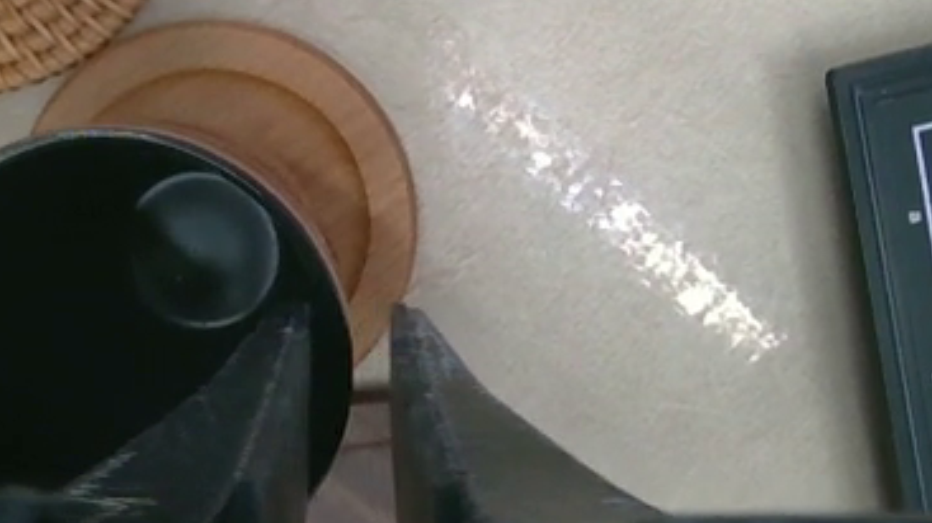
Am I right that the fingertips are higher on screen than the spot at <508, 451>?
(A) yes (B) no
(A)
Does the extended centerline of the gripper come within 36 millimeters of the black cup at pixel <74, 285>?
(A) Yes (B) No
(B)
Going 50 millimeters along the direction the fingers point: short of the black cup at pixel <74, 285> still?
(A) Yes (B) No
(B)
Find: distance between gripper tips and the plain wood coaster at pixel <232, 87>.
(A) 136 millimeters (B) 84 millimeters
(B)
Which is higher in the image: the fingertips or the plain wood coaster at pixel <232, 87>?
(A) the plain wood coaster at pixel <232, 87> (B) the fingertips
(A)
